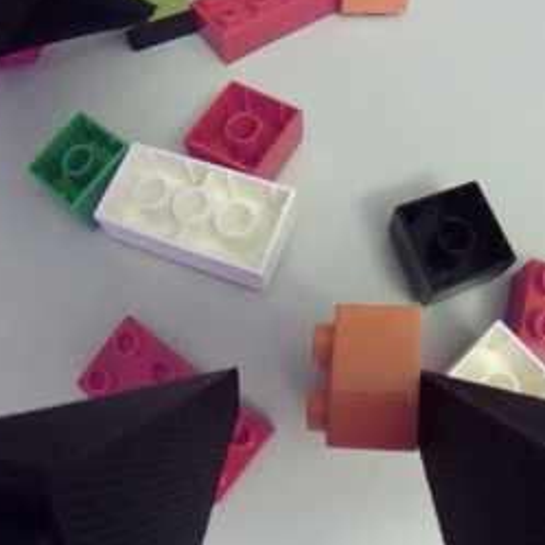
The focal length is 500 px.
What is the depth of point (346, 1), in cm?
21.1
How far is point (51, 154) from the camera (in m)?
0.170
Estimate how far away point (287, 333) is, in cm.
16.8
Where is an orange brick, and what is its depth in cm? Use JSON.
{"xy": [366, 349], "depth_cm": 12.9}
